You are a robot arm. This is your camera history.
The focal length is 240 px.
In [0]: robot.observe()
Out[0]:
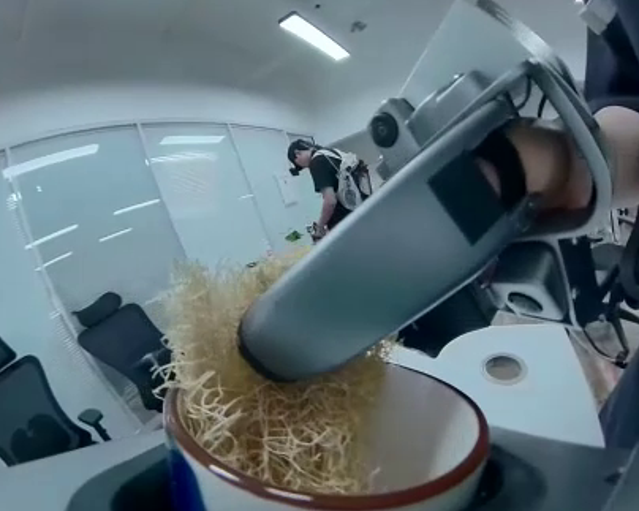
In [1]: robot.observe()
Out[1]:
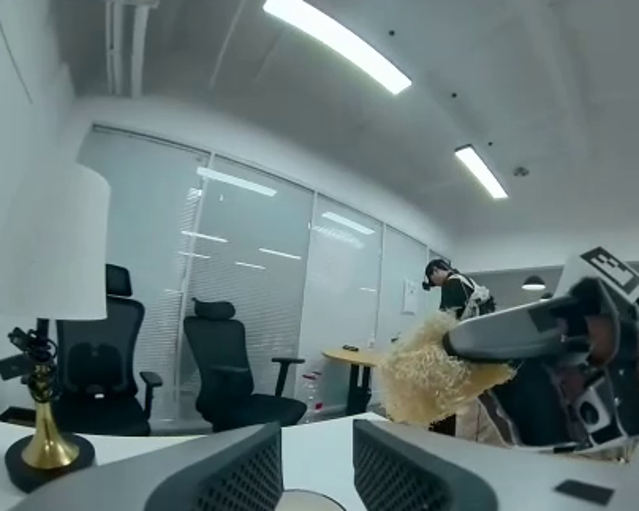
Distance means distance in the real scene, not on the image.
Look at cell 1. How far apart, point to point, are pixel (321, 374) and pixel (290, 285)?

About 0.97 meters, straight-line.

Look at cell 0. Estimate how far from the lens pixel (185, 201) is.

2.07 meters or so.

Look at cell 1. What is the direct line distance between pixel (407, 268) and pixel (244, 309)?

~2.40 meters

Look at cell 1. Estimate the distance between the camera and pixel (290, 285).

Pixel (290, 285) sits about 2.24 meters away.

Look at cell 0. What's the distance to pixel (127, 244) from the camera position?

Looks like 1.56 meters.

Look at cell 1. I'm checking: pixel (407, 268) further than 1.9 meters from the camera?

yes

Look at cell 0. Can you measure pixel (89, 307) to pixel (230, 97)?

Around 2.87 meters, point to point.

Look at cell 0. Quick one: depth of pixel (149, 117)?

1.88 meters.

